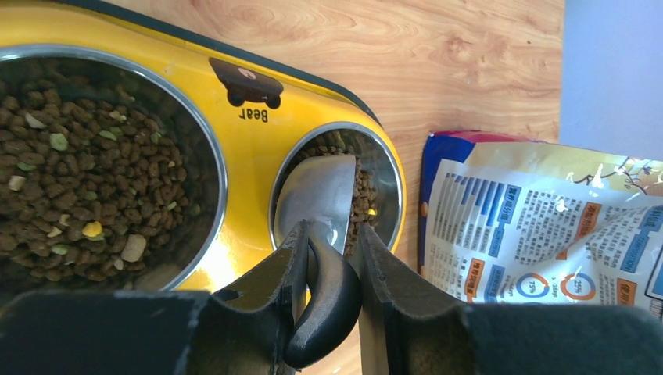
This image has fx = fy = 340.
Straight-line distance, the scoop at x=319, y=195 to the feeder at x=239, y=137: 0.075 meters.
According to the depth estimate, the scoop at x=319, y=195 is 0.175 meters from the camera.
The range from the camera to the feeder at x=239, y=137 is 0.214 meters.
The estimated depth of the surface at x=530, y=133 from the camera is 0.582 meters.
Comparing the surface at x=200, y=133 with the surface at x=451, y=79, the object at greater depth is the surface at x=451, y=79.
